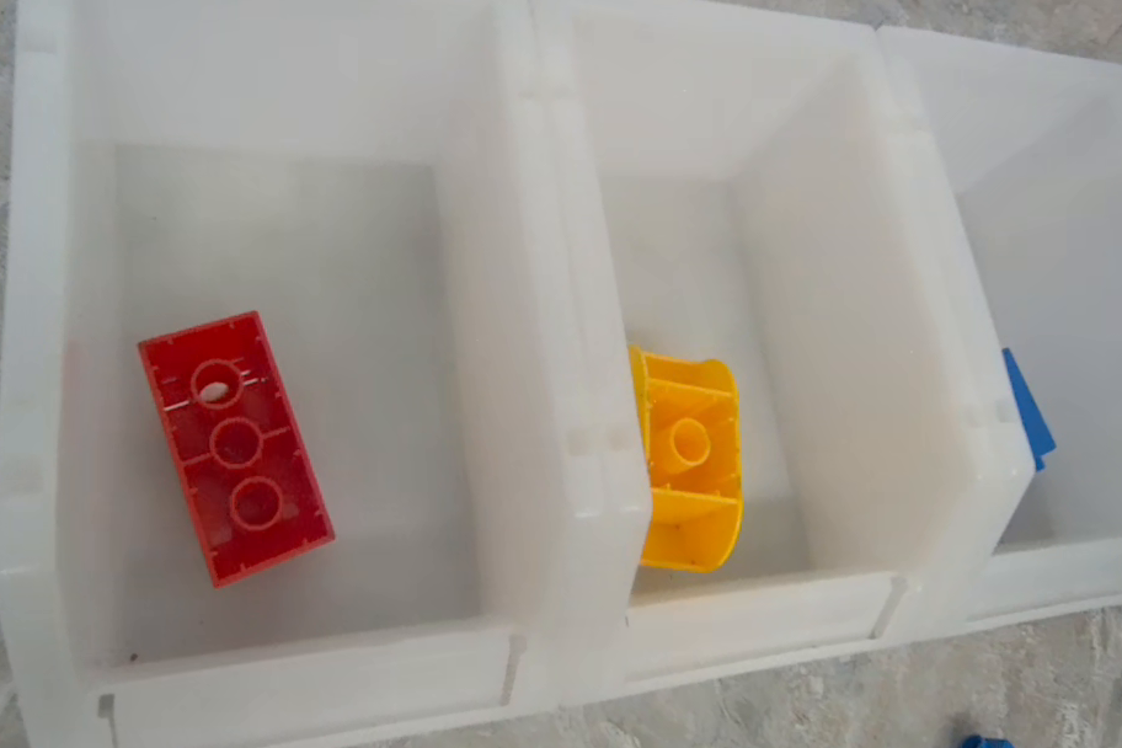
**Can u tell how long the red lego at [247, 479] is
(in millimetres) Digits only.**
64

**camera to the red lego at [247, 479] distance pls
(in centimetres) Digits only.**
21.7

